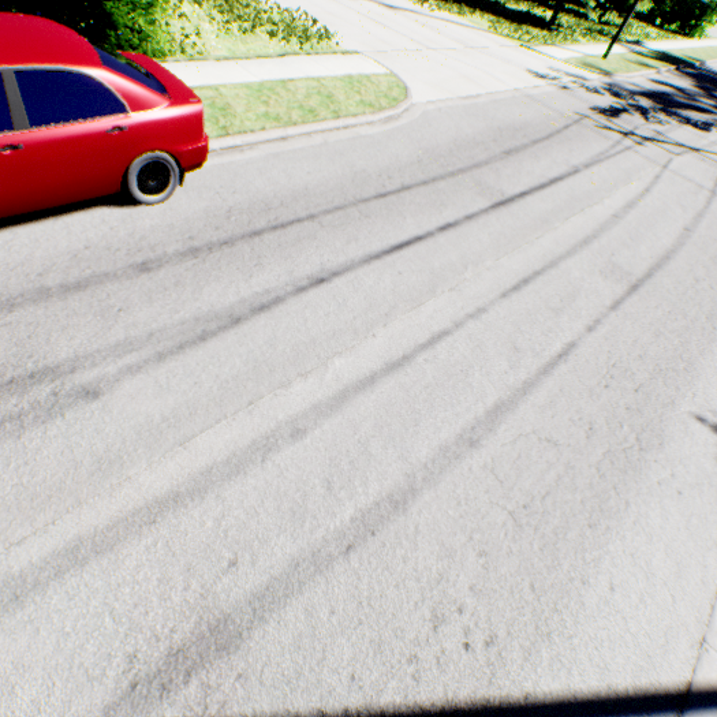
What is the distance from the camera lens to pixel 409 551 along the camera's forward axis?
3563 millimetres

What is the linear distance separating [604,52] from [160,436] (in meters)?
27.1

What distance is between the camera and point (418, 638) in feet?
10.4

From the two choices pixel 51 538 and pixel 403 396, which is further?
pixel 403 396

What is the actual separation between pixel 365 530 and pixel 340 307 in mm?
2695

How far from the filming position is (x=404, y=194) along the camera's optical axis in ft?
25.2

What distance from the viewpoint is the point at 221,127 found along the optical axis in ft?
24.6

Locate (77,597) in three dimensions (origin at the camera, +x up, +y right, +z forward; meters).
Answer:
(-1.60, -1.88, 2.77)

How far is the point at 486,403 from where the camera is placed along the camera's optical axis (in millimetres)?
4874

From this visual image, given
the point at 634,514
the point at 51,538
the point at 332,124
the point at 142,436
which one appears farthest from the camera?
the point at 332,124

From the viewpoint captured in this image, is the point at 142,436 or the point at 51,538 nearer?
the point at 51,538

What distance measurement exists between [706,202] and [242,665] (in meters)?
13.6

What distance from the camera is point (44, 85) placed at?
430 cm

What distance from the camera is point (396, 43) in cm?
1444

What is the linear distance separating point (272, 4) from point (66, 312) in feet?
47.3

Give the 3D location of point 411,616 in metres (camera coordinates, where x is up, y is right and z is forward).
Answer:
(-1.94, 0.39, 3.24)

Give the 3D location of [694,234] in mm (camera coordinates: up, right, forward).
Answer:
(2567, 6974, 9562)

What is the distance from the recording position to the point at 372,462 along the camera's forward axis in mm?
4020

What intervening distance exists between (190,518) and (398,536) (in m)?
1.68

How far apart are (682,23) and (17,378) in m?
49.0

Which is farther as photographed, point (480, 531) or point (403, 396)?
point (403, 396)

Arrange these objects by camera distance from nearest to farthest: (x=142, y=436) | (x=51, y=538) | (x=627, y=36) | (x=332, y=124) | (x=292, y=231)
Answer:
(x=51, y=538) → (x=142, y=436) → (x=292, y=231) → (x=332, y=124) → (x=627, y=36)

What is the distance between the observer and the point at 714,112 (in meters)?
18.7
